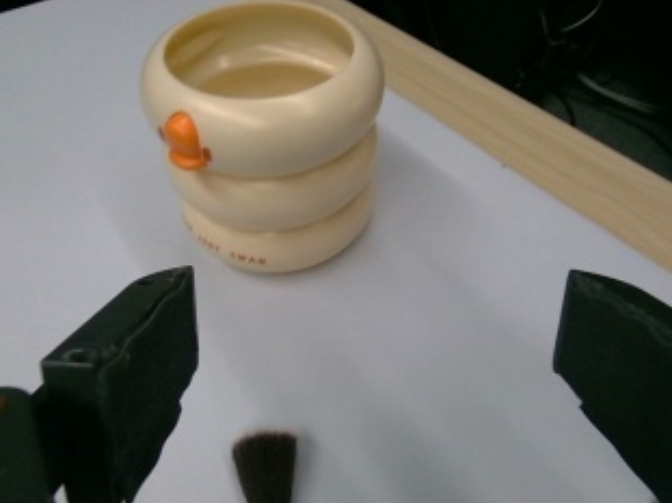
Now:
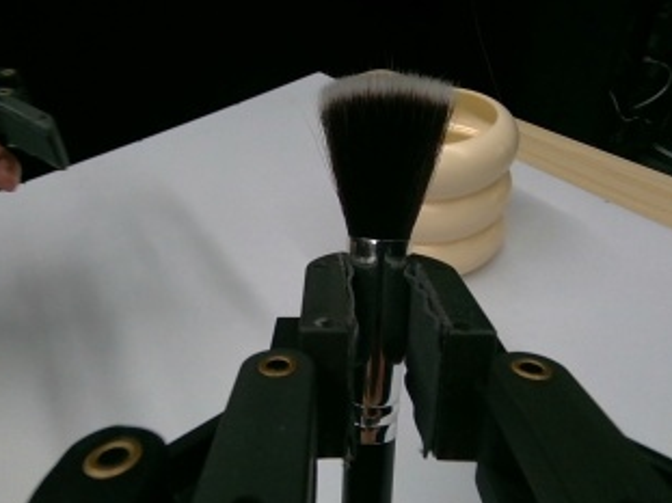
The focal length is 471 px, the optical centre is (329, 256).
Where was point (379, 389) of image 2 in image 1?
on the gripper
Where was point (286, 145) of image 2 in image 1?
[123, 59]
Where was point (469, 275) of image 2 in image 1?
[329, 262]
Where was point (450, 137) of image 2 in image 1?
[302, 72]
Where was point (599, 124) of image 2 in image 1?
[526, 45]
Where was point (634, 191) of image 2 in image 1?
[538, 146]
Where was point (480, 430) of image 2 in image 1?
on the gripper
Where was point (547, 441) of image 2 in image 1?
on the gripper
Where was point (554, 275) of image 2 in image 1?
[426, 264]
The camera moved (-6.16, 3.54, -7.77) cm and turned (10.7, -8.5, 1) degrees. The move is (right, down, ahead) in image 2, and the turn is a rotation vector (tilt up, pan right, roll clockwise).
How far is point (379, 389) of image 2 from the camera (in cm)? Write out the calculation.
Match in image 1: it moves with the camera, so can't triangulate
Depth ≈ 8.8 cm
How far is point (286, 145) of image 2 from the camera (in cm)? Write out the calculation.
Match in image 1: (123, 59)
Lens distortion: small
Corrected for the turn = (123, 59) rotated by (-10.7, 8.5, -1) degrees = (208, 166)
Parallax in x = 208 - 286 = -78 px
Pixels from centre = 208 - 329 = -121 px
Depth = (focal length * move right - pixels from centre * move ahead) / parallax = (471 * (-6.16) - (-121) * (-7.77)) / (-78) = (-2901.36 - 940.17) / (-78) = -3841.53 / (-78) = 49.3 cm
